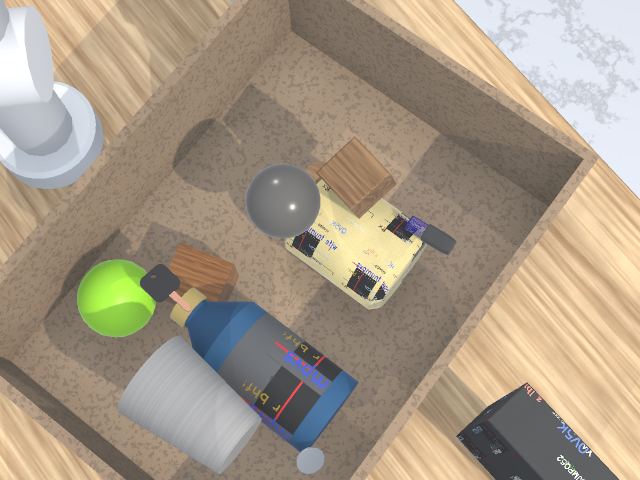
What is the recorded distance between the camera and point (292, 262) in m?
0.784

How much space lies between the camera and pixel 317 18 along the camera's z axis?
2.570 feet

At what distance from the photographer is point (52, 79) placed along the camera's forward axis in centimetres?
69.5

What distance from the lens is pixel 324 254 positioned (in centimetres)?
71.7

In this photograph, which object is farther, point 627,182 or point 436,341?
point 627,182

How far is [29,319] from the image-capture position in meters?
0.745

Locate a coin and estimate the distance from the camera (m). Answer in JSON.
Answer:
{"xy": [310, 460], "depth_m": 0.672}

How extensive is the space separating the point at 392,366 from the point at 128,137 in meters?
0.282

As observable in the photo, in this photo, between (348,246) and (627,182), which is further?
(627,182)

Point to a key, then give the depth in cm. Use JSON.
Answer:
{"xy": [163, 285], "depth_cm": 70.3}

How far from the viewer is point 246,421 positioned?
640mm

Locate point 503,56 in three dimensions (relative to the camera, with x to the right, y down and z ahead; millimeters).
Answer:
(168, -168, 836)

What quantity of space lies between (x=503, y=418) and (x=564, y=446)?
1.64 inches

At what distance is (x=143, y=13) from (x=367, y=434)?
1.433 ft

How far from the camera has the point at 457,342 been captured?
0.645 meters

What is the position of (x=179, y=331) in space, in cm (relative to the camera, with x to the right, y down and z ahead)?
(-11.8, 7.7, 76.9)

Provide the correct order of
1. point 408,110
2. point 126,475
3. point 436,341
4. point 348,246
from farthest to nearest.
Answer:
point 408,110 > point 436,341 > point 348,246 > point 126,475

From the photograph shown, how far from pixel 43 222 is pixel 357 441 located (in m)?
0.301

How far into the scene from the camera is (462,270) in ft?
2.556
